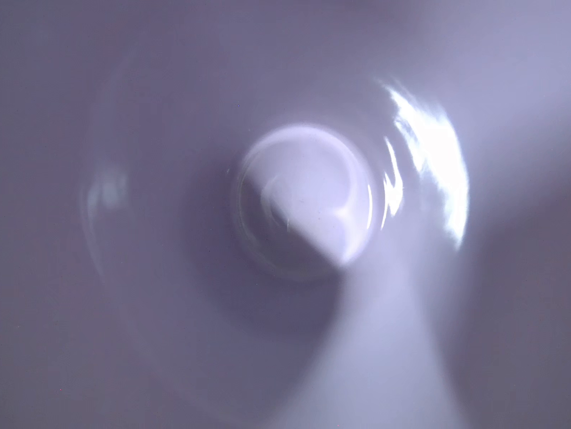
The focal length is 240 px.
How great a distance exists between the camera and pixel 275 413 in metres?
0.06

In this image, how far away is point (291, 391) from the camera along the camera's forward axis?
0.209ft

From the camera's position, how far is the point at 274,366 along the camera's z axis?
7.7cm

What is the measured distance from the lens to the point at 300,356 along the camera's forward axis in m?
0.08

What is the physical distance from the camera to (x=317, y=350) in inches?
3.35

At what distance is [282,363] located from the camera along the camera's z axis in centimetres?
7.8
